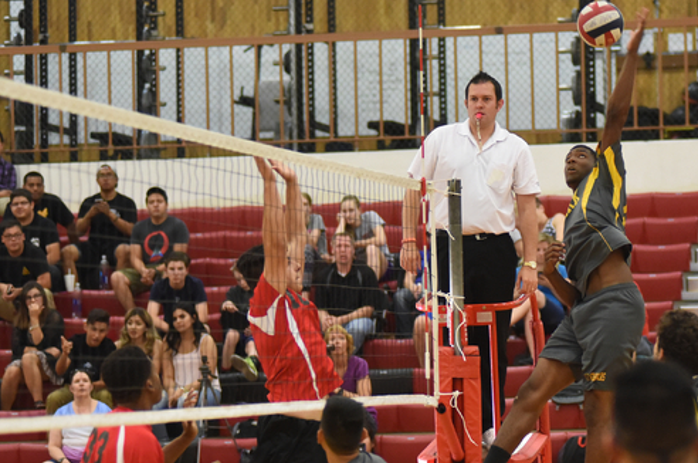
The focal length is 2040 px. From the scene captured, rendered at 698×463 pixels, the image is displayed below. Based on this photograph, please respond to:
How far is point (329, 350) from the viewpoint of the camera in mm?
16367

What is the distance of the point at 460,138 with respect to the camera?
464 inches

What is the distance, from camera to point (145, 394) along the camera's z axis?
27.4ft

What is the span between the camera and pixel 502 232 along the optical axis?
11.6 m

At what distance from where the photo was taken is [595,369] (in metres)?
9.46

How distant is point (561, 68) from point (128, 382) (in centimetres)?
2324

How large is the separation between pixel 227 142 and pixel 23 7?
2236 cm

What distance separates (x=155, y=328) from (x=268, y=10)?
16.0m

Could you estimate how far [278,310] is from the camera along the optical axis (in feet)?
33.2

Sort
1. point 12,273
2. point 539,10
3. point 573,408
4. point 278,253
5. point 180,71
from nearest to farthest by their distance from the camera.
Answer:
point 278,253, point 573,408, point 12,273, point 180,71, point 539,10

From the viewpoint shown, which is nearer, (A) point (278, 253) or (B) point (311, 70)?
(A) point (278, 253)

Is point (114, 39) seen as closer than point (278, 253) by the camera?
No

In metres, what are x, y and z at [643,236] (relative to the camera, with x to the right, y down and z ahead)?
(3.06, 0.05, 21.19)

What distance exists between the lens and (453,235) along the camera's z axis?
10.8 meters

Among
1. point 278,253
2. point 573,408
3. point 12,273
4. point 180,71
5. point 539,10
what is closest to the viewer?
point 278,253

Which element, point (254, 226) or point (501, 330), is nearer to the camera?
point (501, 330)

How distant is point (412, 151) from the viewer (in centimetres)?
2473

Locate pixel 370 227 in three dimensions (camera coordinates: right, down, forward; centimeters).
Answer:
(22, -4, 2066)

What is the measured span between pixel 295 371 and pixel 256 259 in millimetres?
621

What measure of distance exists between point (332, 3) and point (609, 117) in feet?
61.7

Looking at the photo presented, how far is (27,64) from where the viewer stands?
2786 centimetres

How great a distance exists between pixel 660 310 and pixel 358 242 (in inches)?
125

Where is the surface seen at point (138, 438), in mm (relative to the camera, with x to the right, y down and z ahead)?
(-827, 810, 8004)
